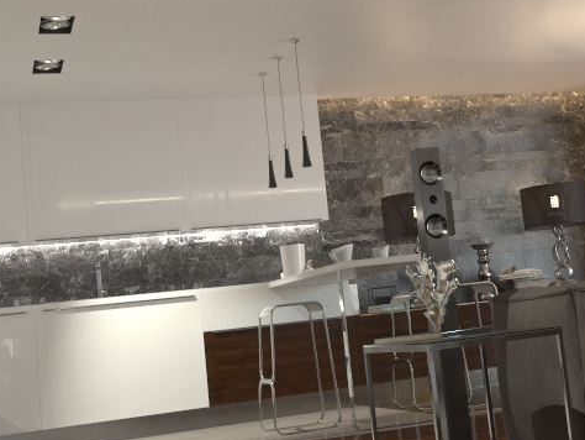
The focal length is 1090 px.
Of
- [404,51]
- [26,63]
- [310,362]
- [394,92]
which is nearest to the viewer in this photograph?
[26,63]

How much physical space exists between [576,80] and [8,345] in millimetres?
5075

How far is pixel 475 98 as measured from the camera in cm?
967

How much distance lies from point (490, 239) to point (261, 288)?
2.39m

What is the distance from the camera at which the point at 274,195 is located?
8724 mm

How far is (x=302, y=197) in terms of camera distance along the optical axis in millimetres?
8779

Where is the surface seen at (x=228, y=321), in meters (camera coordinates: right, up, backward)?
(-0.45, -0.74, -8.16)

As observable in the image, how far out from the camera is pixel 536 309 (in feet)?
13.0

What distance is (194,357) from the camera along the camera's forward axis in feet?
26.5

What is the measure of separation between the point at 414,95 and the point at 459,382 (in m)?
5.53

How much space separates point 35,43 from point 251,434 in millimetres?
2783

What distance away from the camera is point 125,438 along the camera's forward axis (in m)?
7.92

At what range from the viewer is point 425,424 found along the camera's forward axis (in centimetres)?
640

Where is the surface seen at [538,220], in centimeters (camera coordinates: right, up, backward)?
(211, -1, -917)

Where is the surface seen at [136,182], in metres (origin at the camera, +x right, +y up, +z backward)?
(-1.17, 0.29, -8.46)

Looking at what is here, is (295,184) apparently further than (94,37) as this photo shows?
Yes

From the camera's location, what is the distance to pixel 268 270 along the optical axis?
8973 millimetres

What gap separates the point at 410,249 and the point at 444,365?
210 inches

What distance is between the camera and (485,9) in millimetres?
6739

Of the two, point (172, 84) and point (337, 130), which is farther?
point (337, 130)

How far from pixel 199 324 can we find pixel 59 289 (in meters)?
1.19

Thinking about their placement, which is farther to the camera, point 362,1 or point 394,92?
point 394,92

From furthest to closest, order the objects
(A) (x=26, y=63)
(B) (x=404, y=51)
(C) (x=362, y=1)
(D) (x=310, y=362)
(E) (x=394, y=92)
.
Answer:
(E) (x=394, y=92), (D) (x=310, y=362), (B) (x=404, y=51), (A) (x=26, y=63), (C) (x=362, y=1)
